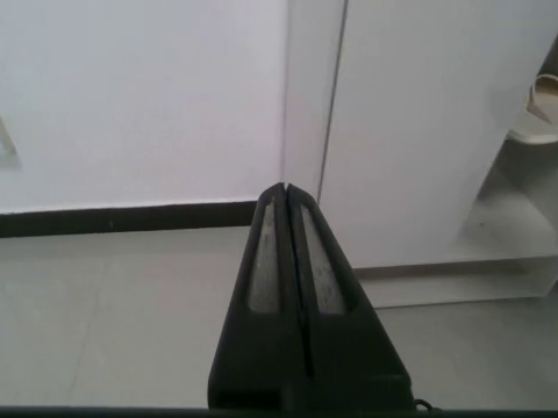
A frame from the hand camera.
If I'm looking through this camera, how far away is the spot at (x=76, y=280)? 27.5 in
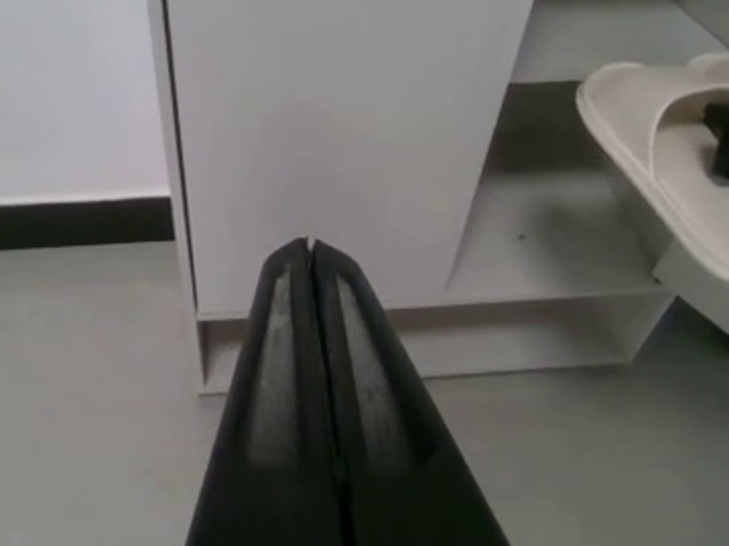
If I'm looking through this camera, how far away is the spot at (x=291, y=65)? 16.4 in
